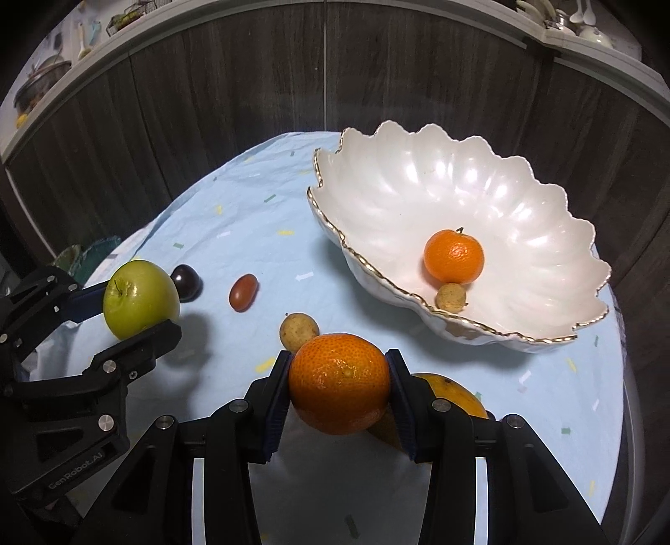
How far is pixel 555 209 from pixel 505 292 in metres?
0.14

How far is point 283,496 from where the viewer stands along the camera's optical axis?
111 mm

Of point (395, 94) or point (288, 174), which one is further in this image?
point (395, 94)

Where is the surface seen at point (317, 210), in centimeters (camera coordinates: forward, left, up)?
(15.4, 1.3, 4.8)

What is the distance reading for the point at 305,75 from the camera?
1.131 feet

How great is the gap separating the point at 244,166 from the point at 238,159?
0.02m

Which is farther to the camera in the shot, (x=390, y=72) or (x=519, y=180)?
(x=390, y=72)

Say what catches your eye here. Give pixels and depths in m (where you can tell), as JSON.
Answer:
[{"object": "small tan fruit", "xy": [450, 296], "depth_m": 0.167}, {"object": "dark plum", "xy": [186, 280], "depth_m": 0.181}, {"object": "red oval fruit", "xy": [243, 292], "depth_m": 0.183}, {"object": "white scalloped bowl", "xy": [524, 196], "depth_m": 0.237}, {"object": "tan round fruit", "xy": [297, 330], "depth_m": 0.157}, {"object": "yellow-orange fruit", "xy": [454, 394]}]

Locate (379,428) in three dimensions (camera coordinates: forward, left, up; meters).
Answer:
(0.125, -0.022, -0.077)

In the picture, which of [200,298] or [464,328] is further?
[200,298]

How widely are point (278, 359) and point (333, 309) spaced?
0.08m

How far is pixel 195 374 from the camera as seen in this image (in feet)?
0.51

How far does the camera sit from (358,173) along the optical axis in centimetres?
24.3

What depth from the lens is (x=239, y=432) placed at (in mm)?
67

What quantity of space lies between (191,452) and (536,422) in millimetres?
209

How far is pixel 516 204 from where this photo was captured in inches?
9.62

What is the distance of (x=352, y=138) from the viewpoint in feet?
0.76

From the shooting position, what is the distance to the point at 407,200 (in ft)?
0.86
